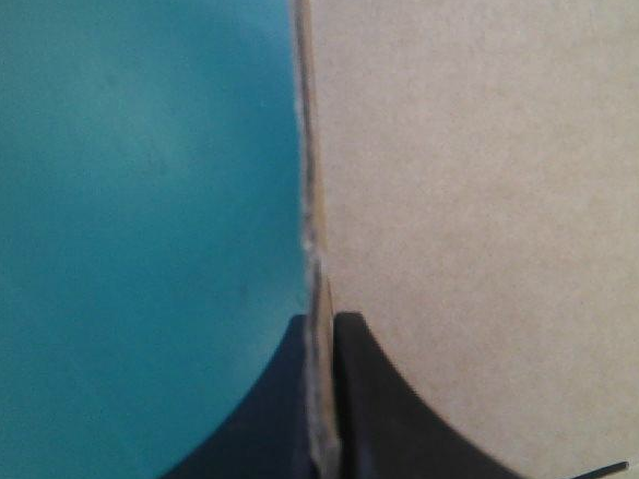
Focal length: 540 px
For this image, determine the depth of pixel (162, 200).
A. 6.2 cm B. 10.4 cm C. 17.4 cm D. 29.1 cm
D
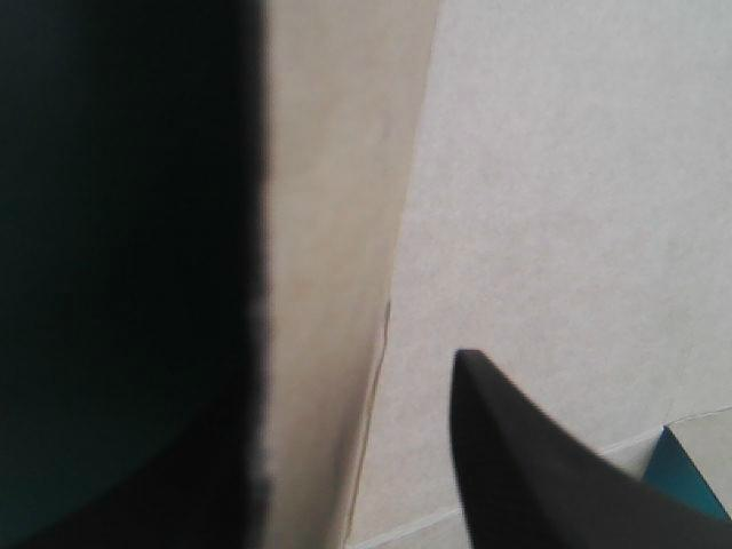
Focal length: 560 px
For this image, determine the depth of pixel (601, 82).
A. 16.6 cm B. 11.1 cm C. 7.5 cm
A
